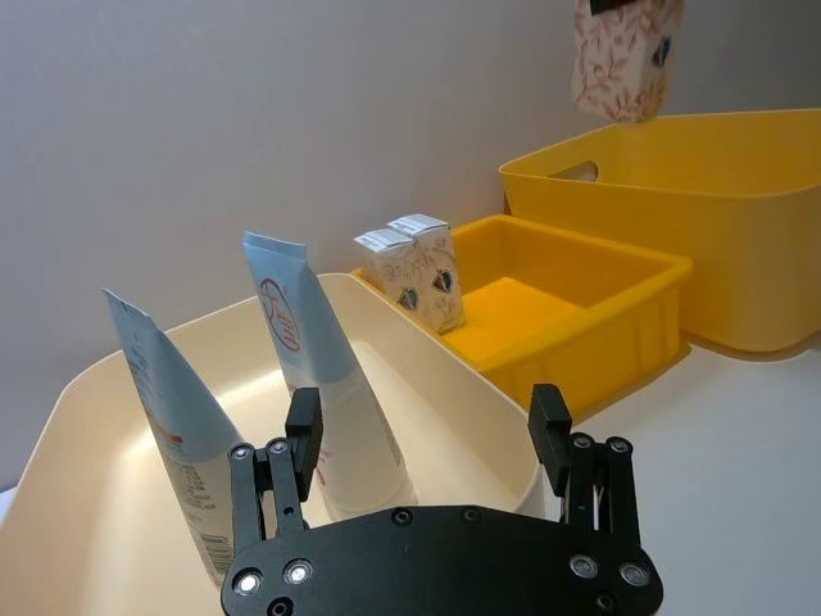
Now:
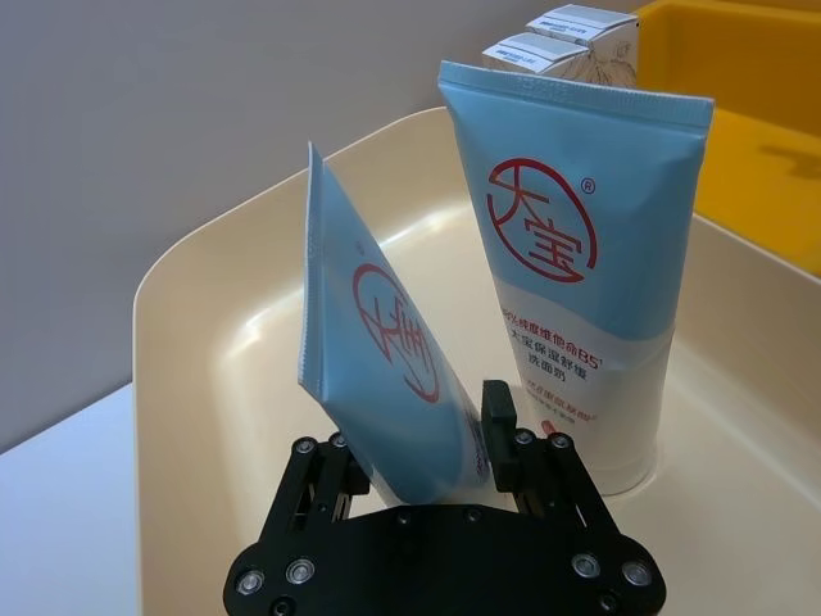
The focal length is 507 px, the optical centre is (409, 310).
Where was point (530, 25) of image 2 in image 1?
[389, 224]
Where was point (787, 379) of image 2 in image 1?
[487, 446]
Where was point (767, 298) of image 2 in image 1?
[463, 385]
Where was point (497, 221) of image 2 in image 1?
[269, 318]
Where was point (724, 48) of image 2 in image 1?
[527, 247]
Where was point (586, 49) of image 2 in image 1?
[412, 240]
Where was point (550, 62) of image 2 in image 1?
[386, 246]
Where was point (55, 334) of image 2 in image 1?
out of view
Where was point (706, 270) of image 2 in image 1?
[443, 373]
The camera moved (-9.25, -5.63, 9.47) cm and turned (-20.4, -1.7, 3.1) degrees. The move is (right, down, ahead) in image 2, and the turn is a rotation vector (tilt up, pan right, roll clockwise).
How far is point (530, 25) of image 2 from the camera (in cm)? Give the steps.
Match in image 1: (389, 224)
Lens distortion: small
Corrected for the turn = (389, 224) rotated by (20.4, 1.7, -3.1) degrees = (392, 18)
Shift in x = 392 - 530 = -138 px
Pixels from centre = 392 - 409 = -17 px
Depth = (focal length × move right - pixels from centre × move ahead) / shift = (507 × (-9.25) - (-17) × 9.47) / (-138) = (-4689.75 - (-160.99)) / (-138) = -4528.76 / (-138) = 32.8 cm
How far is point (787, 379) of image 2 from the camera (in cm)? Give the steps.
Match in image 1: (487, 446)
Lens distortion: small
Corrected for the turn = (487, 446) rotated by (20.4, 1.7, -3.1) degrees = (502, 258)
Shift in x = 502 - 787 = -285 px
Pixels from centre = 502 - 409 = 93 px
Depth = (focal length × move right - pixels from centre × move ahead) / shift = (507 × (-9.25) - 93 × 9.47) / (-285) = (-4689.75 - 880.71) / (-285) = -5570.46 / (-285) = 19.5 cm
